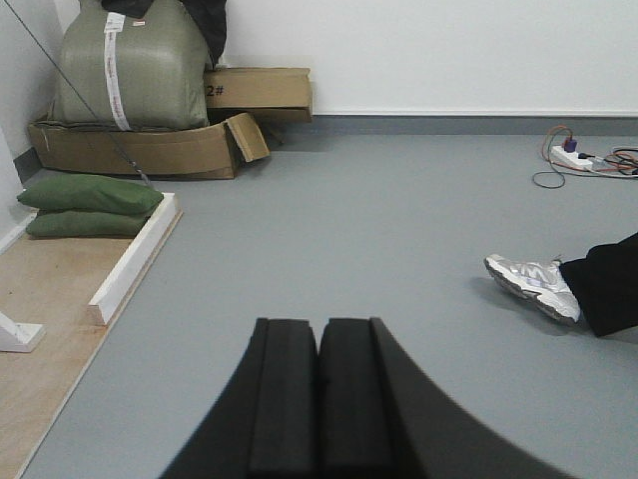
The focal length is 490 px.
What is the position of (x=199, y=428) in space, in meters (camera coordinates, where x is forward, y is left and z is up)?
(0.095, 0.022, -0.035)

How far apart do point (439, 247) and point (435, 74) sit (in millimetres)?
1092

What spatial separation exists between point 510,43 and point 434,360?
1.699m

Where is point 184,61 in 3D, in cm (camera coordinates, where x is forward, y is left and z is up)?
(202.9, 55.4, 73.3)

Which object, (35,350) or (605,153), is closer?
(35,350)

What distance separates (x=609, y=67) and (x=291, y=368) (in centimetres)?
276.3

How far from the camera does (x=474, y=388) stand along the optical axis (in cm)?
123.1

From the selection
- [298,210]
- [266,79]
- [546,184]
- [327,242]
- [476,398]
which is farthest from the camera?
[266,79]

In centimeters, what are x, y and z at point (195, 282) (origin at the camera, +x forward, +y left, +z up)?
(159.4, 39.6, -13.7)

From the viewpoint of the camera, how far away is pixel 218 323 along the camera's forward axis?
1.434 metres

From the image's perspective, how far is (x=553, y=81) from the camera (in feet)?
7.890

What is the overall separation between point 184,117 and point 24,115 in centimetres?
79.7

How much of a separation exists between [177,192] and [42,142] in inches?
25.22

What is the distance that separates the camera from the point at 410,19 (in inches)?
89.85

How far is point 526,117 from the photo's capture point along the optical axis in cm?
250.3

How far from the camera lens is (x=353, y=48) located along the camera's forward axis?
7.799 feet

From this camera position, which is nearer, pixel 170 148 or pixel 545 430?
pixel 545 430

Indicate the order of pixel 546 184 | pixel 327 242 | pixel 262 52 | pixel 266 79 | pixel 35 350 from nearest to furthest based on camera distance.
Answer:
pixel 35 350 < pixel 327 242 < pixel 546 184 < pixel 266 79 < pixel 262 52

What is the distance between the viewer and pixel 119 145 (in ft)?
6.698

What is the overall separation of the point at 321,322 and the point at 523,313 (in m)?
0.587

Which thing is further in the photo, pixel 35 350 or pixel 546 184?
pixel 546 184

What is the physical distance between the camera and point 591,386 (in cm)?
123.2

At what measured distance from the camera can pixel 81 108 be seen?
1.995 metres
